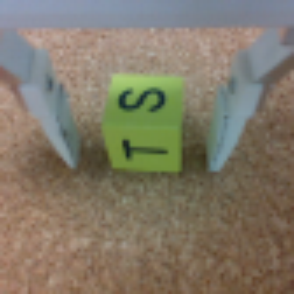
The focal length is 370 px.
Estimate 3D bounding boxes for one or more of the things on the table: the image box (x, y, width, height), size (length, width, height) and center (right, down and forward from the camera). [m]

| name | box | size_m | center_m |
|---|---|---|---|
| yellow-green letter cube | [102, 74, 80, 98] | [0.035, 0.033, 0.034] | [-0.001, -0.010, 0.178] |

